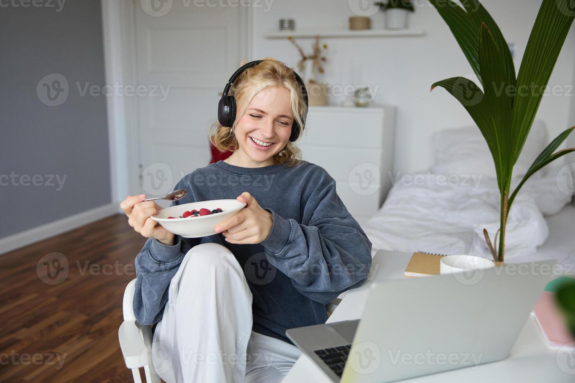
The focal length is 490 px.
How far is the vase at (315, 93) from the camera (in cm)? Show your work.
Opposite edges: (316, 83), (316, 106)
Actual size: about 16.1 cm
Apparent size = 106 - 83 = 23 px
Distance from the camera = focal length * actual size / apparent size = 490 * 16.1 / 23 = 343.0 cm
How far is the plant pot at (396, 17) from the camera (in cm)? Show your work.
Opposite edges: (385, 19), (408, 19)
Actual size: about 15.9 cm
Apparent size = 408 - 385 = 23 px
Distance from the camera = focal length * actual size / apparent size = 490 * 15.9 / 23 = 338.7 cm
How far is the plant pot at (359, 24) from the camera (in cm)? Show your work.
Opposite edges: (348, 23), (371, 22)
Actual size: about 15.6 cm
Apparent size = sqrt((371 - 348)^2 + (23 - 22)^2) = 23 px
Distance from the camera = focal length * actual size / apparent size = 490 * 15.6 / 23 = 332.3 cm
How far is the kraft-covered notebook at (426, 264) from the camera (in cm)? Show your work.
Opposite edges: (404, 270), (440, 270)
Actual size: about 7.8 cm
Apparent size = 440 - 404 = 36 px
Distance from the camera = focal length * actual size / apparent size = 490 * 7.8 / 36 = 106.2 cm
